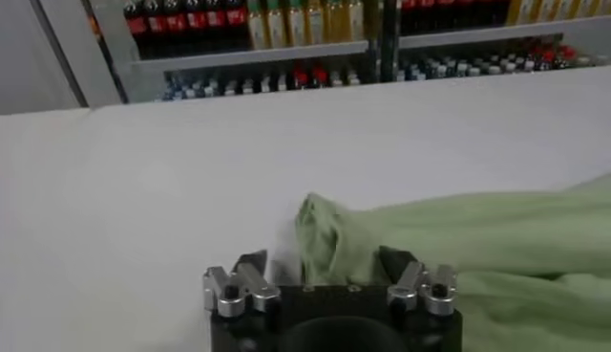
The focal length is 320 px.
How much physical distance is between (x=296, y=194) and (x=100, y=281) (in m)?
0.18

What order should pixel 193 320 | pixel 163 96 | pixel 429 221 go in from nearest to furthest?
pixel 193 320, pixel 429 221, pixel 163 96

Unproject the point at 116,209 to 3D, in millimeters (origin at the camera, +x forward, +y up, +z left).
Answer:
(319, -28, 193)

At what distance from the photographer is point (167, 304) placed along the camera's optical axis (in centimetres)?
22.6

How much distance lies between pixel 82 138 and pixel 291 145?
315mm

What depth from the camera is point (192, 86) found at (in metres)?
1.35

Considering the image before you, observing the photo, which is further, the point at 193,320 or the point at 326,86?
the point at 326,86

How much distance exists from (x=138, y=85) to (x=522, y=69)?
158.5cm

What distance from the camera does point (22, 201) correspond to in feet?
1.12

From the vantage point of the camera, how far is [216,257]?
258 millimetres

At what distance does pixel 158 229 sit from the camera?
0.29m

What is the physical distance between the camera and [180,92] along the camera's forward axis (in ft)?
4.38

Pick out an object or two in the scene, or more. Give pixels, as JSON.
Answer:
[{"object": "cloth", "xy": [329, 230]}]

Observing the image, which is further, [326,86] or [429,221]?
[326,86]

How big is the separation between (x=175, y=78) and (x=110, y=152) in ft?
3.87

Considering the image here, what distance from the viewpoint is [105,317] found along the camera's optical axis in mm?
221

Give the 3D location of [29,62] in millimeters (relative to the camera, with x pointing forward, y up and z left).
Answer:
(1786, 675, 1581)

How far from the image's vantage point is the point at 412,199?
30.0 cm
